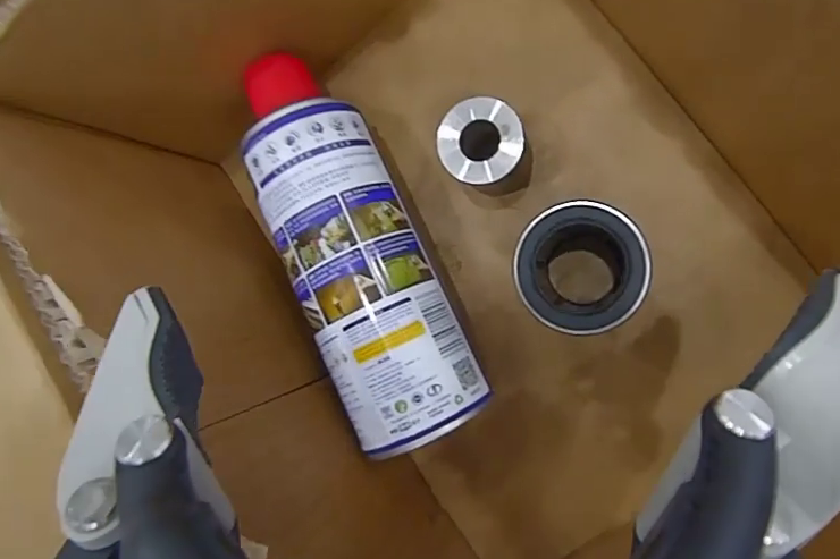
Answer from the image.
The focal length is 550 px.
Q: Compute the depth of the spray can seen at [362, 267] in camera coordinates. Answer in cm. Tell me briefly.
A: The distance from the camera to the spray can seen at [362, 267] is 23.0cm.
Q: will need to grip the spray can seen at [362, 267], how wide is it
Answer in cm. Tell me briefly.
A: The spray can seen at [362, 267] has a width of 5.9cm.
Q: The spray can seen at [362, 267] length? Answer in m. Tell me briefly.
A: The span of the spray can seen at [362, 267] along its longest direction is 0.197m.
